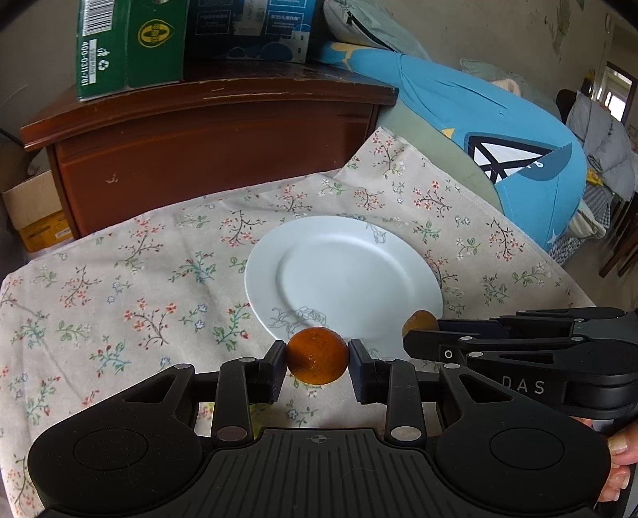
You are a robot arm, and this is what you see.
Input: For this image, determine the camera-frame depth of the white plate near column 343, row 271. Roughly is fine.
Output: 322 millimetres
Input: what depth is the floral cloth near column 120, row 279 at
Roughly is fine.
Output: 263 millimetres
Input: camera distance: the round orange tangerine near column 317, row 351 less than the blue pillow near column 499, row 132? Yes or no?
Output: yes
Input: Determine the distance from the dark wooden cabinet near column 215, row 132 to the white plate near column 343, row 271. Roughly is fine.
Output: 221 millimetres
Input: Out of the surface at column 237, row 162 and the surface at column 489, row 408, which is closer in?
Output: the surface at column 489, row 408
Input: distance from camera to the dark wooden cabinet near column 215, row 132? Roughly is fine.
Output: 306 millimetres
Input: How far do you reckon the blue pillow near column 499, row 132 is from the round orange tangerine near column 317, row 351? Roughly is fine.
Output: 331 millimetres
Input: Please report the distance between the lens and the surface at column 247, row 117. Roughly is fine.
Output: 314 millimetres
